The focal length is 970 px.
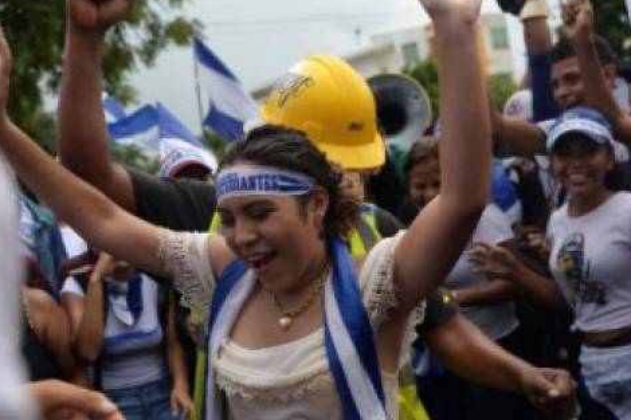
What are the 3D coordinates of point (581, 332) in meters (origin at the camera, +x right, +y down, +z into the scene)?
(1.12, 0.51, 3.95)

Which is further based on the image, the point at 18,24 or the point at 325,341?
the point at 18,24

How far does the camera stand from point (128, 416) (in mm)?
4369

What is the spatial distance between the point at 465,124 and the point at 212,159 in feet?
11.1

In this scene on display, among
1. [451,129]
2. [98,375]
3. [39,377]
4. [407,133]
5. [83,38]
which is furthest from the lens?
[407,133]

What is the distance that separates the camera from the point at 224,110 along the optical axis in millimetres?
7482

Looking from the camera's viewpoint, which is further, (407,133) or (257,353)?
(407,133)

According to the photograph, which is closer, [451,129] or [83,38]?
[451,129]

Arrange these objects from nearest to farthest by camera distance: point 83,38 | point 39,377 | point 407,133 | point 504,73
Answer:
point 83,38
point 39,377
point 407,133
point 504,73

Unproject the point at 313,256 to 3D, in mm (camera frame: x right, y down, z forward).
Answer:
(-4, 118, 2415)

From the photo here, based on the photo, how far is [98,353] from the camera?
169 inches

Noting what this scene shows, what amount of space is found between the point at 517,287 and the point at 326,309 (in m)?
2.09

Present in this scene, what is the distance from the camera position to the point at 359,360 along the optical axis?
222 centimetres

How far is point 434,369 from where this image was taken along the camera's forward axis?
175 inches

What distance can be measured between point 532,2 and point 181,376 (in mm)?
2426

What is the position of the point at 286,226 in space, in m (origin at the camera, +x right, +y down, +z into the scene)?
(-0.07, 0.04, 2.36)

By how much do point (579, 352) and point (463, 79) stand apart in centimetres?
257

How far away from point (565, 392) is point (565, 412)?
53 millimetres

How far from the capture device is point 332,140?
3035 mm

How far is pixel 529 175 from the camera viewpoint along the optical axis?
16.3 feet

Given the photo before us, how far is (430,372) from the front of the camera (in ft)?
14.6

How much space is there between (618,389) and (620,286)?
41cm

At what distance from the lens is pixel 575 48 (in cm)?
425
